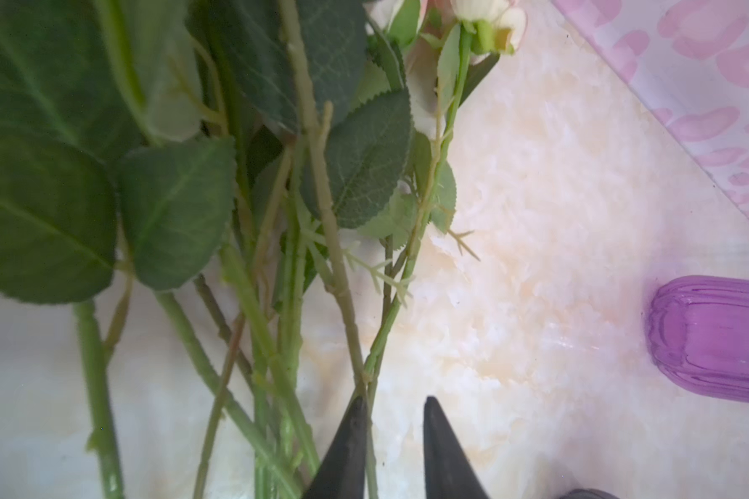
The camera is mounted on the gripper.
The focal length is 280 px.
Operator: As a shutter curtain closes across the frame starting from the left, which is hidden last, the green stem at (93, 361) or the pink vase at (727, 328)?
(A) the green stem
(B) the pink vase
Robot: (B)
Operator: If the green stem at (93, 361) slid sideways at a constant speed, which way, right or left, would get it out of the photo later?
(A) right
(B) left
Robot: (A)
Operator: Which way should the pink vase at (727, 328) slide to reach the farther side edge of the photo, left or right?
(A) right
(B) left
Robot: (B)
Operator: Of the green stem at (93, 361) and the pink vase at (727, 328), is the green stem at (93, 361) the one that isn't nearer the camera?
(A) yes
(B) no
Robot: (B)
